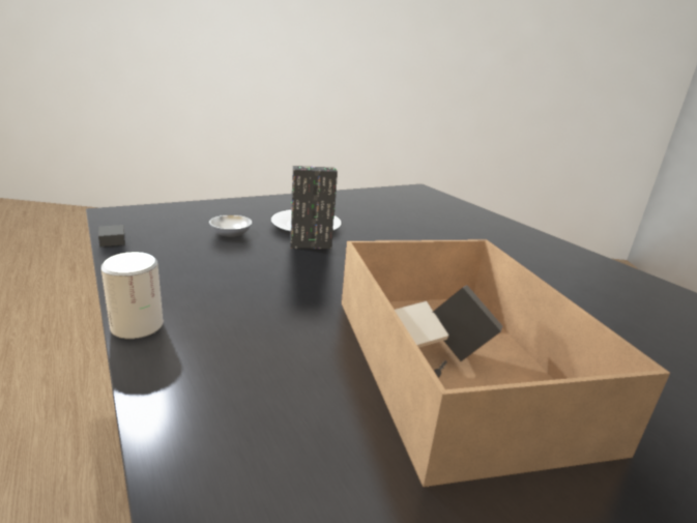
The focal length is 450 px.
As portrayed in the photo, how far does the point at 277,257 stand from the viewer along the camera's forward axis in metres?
0.964

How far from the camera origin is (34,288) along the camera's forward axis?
2343 millimetres

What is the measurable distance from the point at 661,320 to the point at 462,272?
1.249 feet

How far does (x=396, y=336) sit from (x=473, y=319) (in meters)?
0.151

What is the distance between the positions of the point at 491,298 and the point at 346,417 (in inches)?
14.90

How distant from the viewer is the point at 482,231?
123.6cm

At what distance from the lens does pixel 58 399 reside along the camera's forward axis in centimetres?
164.1

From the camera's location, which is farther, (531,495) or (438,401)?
(531,495)

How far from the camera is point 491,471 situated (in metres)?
0.485

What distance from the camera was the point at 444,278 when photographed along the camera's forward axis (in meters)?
0.826

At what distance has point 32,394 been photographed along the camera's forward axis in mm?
1652

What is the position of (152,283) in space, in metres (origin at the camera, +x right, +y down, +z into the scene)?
(-0.281, 0.031, 0.639)

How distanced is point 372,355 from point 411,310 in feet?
0.284

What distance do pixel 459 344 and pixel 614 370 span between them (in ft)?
0.611

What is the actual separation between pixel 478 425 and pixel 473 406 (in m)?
0.027

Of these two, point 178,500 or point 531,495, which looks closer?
point 178,500

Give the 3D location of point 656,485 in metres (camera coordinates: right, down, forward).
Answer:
(0.333, 0.242, 0.500)

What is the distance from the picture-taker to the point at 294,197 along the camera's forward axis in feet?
3.179

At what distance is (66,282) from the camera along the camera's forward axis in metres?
2.433

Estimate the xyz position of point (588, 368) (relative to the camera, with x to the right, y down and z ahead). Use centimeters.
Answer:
(30.8, 13.7, 58.6)
